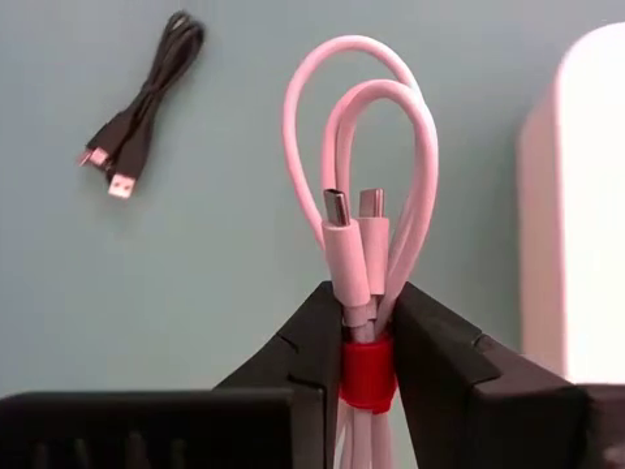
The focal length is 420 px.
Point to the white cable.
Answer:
(361, 145)

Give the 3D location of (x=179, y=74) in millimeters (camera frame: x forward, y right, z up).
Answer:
(274, -85, 102)

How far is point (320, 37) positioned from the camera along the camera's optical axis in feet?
0.862

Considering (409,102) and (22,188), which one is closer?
(409,102)

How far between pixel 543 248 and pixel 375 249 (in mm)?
146

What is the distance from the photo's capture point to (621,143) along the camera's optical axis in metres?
0.229

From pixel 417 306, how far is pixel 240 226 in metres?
0.201

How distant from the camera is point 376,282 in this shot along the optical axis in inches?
3.63

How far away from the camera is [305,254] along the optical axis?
10.53 inches

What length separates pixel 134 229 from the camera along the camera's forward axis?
0.290 meters

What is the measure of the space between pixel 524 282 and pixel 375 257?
0.184 metres

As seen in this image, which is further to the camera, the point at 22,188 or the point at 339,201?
the point at 22,188

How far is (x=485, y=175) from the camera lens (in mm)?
246

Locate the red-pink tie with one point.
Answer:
[365, 358]

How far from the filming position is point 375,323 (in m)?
0.092

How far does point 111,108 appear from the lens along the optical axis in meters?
0.291

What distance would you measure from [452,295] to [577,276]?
0.083 metres

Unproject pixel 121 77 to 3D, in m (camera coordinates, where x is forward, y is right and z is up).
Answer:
(0.289, -0.127, 0.105)

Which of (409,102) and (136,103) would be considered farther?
(136,103)
